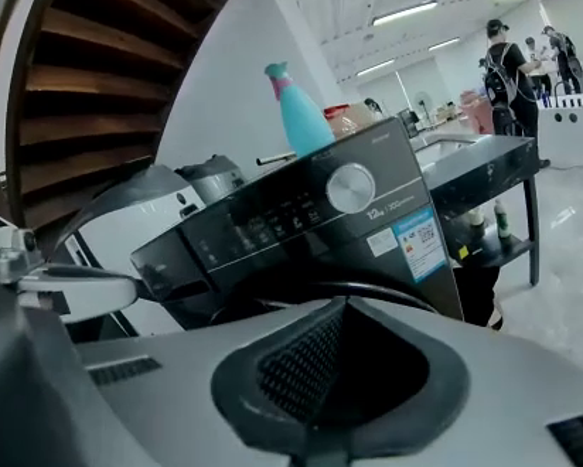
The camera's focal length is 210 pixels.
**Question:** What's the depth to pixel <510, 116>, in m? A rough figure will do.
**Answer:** ~1.1m.

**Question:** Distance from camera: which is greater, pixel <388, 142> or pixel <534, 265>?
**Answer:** Pixel <534, 265>.

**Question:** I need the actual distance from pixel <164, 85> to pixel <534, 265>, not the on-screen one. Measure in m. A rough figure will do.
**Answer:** ~2.9m.

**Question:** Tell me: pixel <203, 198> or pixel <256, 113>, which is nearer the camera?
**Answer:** Pixel <203, 198>.

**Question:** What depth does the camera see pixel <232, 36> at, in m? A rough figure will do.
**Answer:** ~1.3m.

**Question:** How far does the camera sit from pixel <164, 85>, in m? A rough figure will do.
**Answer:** ~1.5m.

